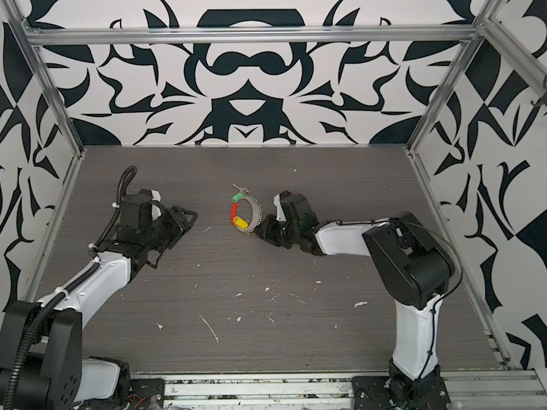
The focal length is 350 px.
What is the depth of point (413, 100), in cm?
113.9
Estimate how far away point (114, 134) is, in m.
1.243
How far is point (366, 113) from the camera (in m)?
1.190
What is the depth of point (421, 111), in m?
1.166
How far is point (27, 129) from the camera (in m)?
1.001
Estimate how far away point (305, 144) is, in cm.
127.2
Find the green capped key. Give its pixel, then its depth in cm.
(236, 197), 109.3 cm
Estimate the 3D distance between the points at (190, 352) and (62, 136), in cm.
81.8
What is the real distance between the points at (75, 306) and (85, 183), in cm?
78.0
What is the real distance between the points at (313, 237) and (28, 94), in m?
0.839
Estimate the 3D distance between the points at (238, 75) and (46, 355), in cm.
86.3
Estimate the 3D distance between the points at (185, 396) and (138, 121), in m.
0.824
